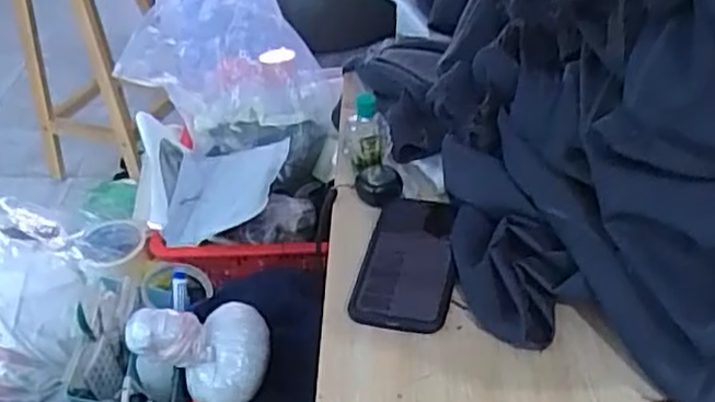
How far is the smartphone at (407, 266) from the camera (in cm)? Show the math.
Edge pixels: (400, 199), (400, 330)
Real span across the view ≈ 11.1 cm
Span in pixels = 330 - 199 = 131 px
Focal length ≈ 720 px
Distance = focal length * real span / span in pixels = 720 * 11.1 / 131 = 61.0 cm
